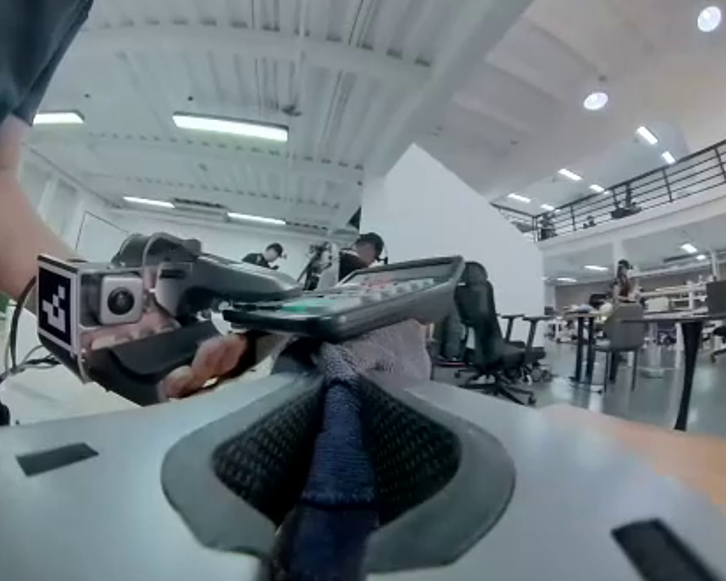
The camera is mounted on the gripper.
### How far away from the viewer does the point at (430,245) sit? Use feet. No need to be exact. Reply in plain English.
About 12 ft.

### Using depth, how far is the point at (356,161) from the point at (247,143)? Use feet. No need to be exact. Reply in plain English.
Straight line: 5 ft.

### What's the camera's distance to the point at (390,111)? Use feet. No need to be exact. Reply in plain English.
The depth is 8 ft.

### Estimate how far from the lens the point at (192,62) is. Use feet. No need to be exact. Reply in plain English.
About 5 ft from the camera.

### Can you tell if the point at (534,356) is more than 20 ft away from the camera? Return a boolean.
False

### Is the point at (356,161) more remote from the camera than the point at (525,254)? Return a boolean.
False

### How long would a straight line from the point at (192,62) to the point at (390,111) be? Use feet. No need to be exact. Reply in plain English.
Roughly 6 ft in a straight line.

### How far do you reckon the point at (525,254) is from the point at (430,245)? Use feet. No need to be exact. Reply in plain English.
Roughly 8 ft.

